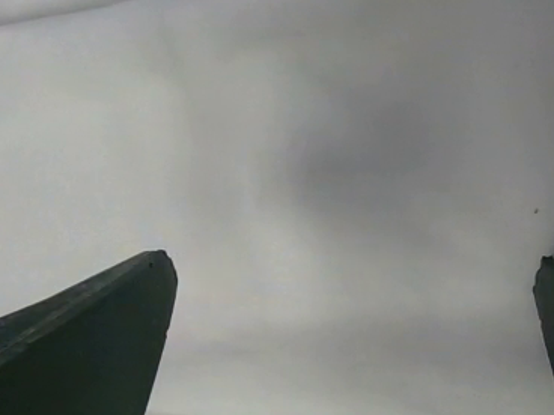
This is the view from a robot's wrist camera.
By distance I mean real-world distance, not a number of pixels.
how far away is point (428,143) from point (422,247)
2.7 cm
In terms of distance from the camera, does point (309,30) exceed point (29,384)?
Yes
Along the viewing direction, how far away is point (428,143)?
14.7 cm
